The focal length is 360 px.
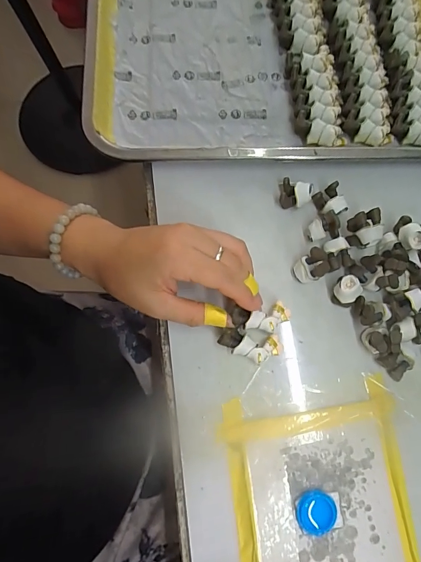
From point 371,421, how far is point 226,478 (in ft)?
0.402

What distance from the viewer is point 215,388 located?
287 millimetres

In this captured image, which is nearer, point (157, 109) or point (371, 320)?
point (371, 320)

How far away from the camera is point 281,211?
31.9 centimetres

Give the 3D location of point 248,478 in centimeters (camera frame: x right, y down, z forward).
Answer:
(3.1, 15.1, 26.4)

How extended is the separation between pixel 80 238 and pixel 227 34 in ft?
0.841

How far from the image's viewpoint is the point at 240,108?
0.344 meters

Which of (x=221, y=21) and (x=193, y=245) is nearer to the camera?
(x=193, y=245)

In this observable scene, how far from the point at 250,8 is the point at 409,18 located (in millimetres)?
158

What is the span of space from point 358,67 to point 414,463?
1.153ft

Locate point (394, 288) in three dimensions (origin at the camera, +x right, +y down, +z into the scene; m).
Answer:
(0.155, 0.007, 0.277)

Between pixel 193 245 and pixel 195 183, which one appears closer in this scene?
pixel 193 245

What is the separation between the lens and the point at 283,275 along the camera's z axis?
30.4 centimetres

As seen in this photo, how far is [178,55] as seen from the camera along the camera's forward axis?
36.3cm

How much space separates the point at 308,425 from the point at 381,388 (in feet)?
0.226

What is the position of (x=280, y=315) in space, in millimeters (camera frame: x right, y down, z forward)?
(59, 29, 282)

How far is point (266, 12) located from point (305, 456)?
42.2 centimetres

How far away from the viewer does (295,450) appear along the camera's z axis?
0.873ft

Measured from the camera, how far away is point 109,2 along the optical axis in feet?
1.241

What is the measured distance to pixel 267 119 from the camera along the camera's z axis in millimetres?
344

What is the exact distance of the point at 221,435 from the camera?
27.5 cm
